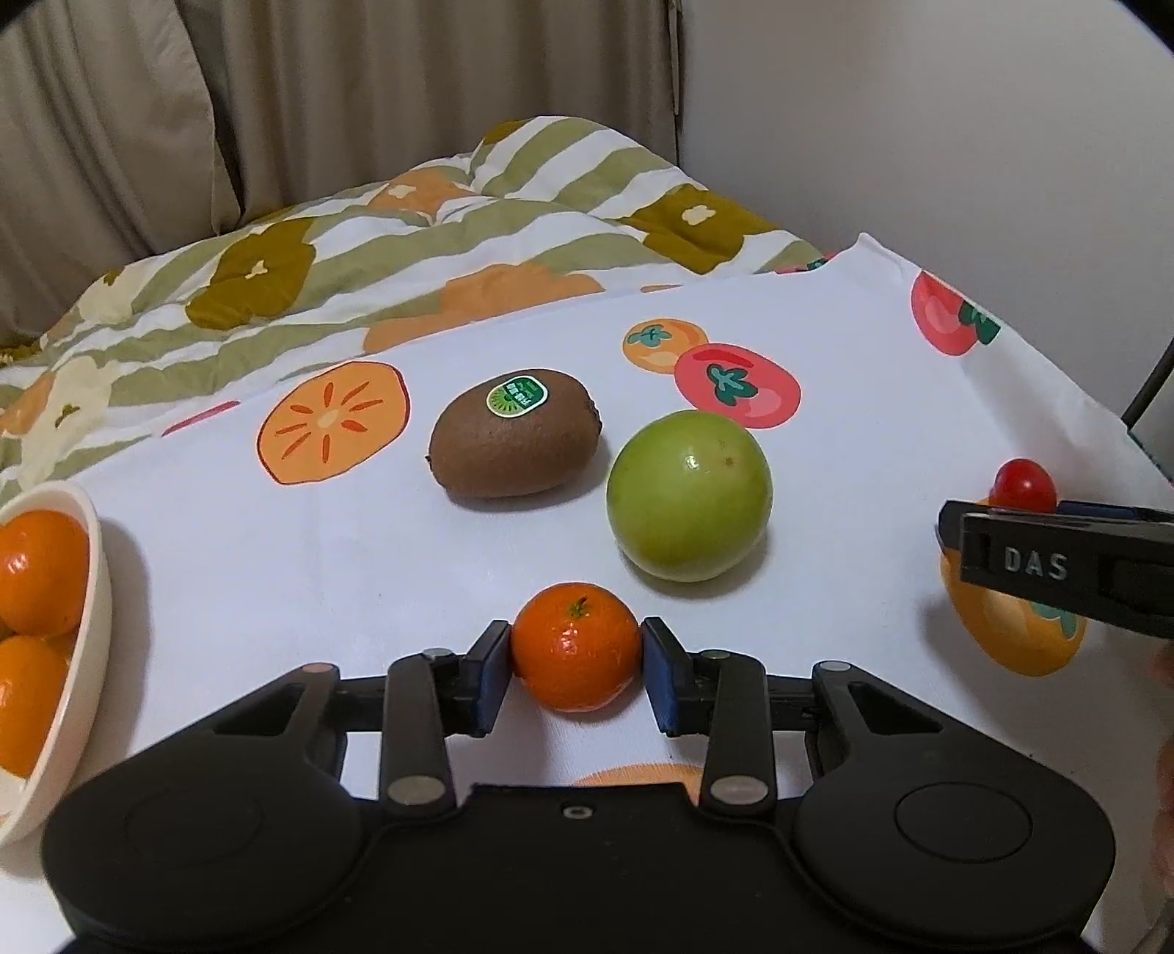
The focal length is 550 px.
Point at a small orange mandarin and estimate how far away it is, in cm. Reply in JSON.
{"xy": [577, 646], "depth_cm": 13.4}
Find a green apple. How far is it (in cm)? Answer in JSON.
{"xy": [688, 496], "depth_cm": 15.5}
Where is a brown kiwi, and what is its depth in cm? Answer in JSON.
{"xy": [514, 434], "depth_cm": 18.7}
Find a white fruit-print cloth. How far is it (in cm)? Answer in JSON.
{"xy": [294, 558], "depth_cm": 19.8}
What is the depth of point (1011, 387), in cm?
21.2
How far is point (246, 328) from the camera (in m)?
0.659
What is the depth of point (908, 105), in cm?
53.1
